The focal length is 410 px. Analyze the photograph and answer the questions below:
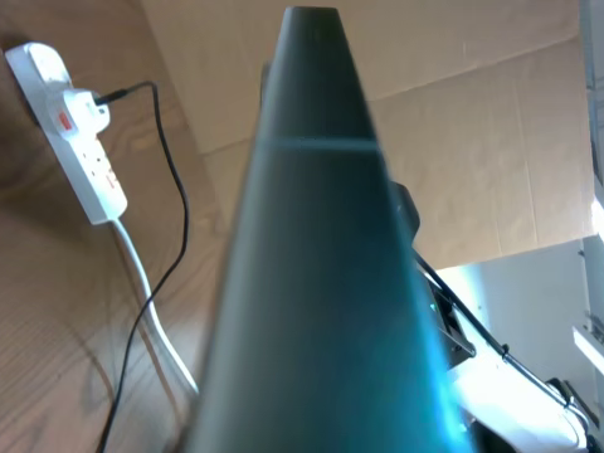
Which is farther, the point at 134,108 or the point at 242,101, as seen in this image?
the point at 242,101

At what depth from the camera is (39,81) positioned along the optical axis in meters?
0.430

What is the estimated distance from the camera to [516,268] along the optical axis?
3.716 m

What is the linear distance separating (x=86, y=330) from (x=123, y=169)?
25.2 cm

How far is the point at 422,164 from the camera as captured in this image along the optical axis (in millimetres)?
870

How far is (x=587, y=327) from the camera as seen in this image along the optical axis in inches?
151.75

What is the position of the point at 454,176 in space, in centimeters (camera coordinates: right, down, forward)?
(32.5, -10.6, 87.1)

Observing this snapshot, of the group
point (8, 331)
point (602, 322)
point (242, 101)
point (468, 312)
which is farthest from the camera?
point (602, 322)

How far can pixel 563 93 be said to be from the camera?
78.9 cm

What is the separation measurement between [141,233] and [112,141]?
0.138 m

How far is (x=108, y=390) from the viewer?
44.9 cm

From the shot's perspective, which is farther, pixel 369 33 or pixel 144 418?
pixel 369 33

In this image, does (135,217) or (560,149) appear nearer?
(135,217)

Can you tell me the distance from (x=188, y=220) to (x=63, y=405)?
16.29 inches

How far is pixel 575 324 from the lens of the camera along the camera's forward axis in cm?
385.7

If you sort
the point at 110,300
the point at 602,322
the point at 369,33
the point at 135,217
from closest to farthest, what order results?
the point at 110,300, the point at 135,217, the point at 369,33, the point at 602,322

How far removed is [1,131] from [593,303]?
4569mm

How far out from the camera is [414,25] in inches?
30.73

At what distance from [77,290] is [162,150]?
1.181 ft

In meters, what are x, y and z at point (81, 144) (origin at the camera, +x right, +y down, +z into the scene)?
(-0.257, -0.096, 0.471)

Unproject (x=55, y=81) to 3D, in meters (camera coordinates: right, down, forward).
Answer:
(-0.273, -0.161, 0.446)

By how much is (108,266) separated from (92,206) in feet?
0.252

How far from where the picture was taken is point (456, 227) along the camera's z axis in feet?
2.985
